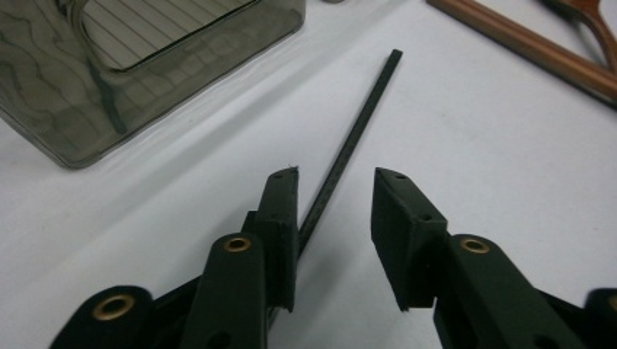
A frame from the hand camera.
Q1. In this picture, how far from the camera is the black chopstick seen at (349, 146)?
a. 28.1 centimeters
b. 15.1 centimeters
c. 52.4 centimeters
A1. b

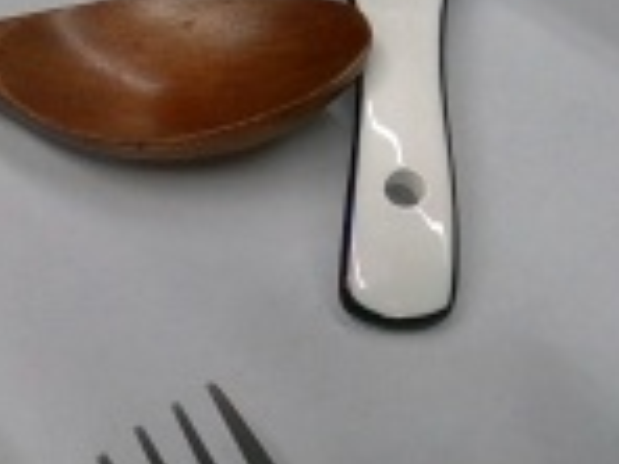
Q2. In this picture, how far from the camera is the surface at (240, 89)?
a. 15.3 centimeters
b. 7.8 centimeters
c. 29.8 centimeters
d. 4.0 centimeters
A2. a

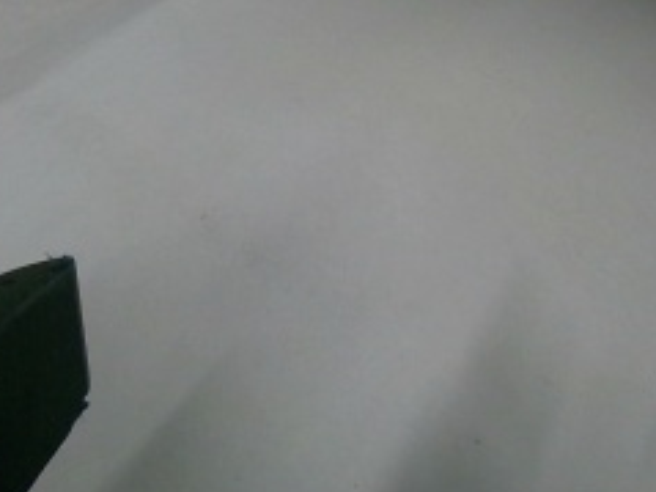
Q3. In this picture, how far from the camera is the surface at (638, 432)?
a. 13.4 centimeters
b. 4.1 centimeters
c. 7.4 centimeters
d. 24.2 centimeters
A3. a

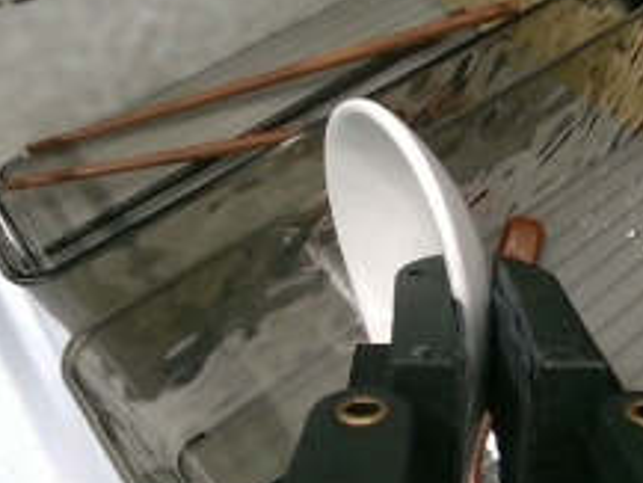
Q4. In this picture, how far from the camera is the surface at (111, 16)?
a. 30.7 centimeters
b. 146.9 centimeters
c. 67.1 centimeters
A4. a

